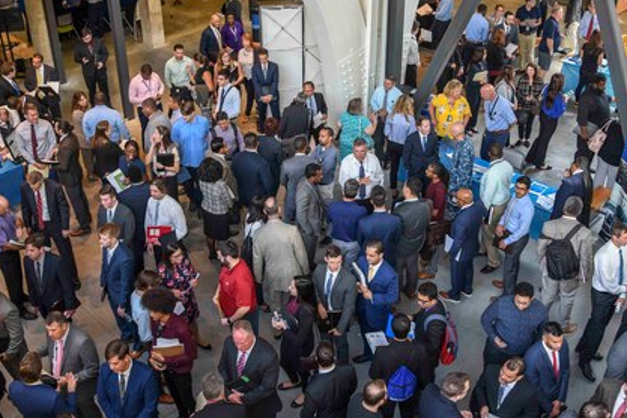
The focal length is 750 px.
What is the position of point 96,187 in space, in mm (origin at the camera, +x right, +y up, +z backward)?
(-3005, 303, -10266)

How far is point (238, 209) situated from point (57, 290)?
2.72 metres

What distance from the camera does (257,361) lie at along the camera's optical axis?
5560 mm

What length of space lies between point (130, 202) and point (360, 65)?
4.50m

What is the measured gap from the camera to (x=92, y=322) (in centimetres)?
785

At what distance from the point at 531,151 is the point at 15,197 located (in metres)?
7.02

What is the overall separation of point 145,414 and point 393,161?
5.18 metres

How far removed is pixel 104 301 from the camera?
8185mm

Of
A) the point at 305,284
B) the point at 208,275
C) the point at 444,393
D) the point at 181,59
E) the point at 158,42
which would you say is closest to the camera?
the point at 444,393

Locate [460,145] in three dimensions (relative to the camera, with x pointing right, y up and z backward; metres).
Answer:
(1.66, 0.72, -8.46)

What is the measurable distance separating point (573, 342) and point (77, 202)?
5.82m

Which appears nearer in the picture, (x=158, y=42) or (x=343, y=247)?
(x=343, y=247)

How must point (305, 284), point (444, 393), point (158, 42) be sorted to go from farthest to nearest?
1. point (158, 42)
2. point (305, 284)
3. point (444, 393)

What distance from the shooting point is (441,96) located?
9353mm

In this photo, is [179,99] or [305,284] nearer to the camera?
[305,284]

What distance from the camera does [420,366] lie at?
5.66 m

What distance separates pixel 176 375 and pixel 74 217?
13.2ft

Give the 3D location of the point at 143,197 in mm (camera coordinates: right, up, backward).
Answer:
(-1718, 115, -7493)

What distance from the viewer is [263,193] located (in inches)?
317

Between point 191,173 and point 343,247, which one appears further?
point 191,173

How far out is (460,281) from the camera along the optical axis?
7980mm

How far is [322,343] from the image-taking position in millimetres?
5323

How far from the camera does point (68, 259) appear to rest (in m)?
8.04
